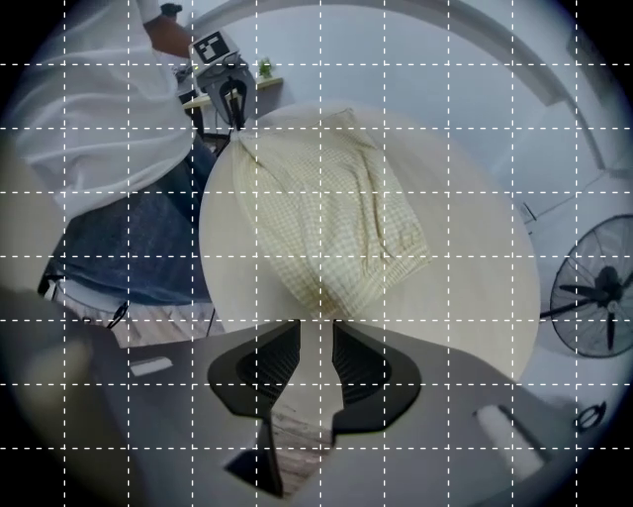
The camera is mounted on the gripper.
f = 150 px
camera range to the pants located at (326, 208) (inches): 6
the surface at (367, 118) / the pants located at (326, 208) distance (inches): 14
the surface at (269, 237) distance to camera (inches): 6
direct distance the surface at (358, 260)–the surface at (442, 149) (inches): 18
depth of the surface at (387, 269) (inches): 5
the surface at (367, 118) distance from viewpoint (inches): 12
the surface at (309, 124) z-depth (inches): 10
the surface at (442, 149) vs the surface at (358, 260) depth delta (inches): 7
